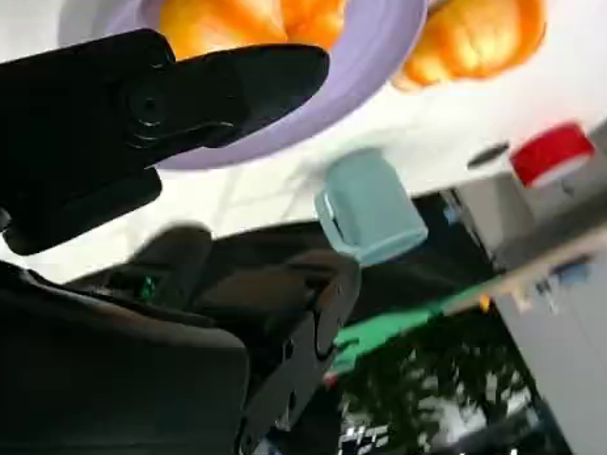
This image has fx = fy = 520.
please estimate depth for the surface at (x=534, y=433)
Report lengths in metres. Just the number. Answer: 3.84
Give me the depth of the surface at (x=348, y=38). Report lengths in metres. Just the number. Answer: 0.32
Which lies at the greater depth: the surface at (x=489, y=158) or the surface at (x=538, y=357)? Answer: surface at (x=538, y=357)
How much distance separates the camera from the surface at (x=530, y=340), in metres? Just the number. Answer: 2.68
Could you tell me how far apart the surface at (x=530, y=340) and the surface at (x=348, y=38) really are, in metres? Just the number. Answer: 2.69
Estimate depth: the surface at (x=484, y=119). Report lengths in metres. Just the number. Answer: 0.56
